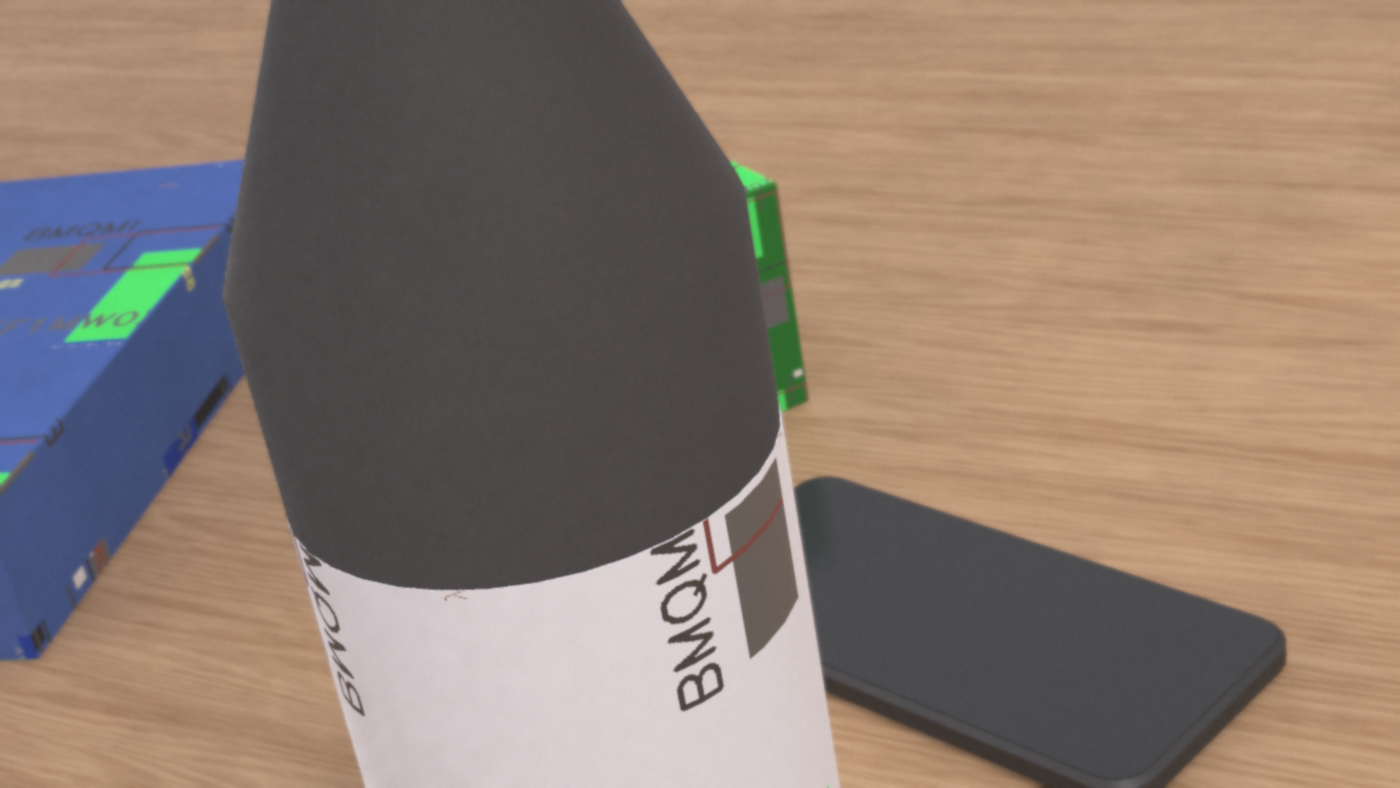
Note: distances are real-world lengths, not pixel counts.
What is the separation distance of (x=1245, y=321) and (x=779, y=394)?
0.14 m

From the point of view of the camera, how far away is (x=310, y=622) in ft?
1.84

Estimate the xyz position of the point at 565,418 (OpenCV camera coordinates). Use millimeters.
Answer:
(-18, 3, 268)

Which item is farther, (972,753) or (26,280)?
(26,280)

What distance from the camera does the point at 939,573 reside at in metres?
0.52

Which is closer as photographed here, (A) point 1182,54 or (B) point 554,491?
(B) point 554,491

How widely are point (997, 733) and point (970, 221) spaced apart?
0.30 metres

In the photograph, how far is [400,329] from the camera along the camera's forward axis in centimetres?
26.3

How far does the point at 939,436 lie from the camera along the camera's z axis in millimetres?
596

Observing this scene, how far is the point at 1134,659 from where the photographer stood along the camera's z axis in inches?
18.72

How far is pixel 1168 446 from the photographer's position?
572 mm

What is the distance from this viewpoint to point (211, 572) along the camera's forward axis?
1.944 ft

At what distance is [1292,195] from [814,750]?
1.446 feet

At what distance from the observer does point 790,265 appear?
716 mm

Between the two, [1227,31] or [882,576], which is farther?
[1227,31]

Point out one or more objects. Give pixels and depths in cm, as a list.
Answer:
- phone [1021, 643]: 48.8 cm

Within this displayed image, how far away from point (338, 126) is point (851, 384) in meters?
0.38

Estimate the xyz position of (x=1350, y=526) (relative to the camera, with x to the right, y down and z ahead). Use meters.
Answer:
(0.166, 0.034, 0.524)
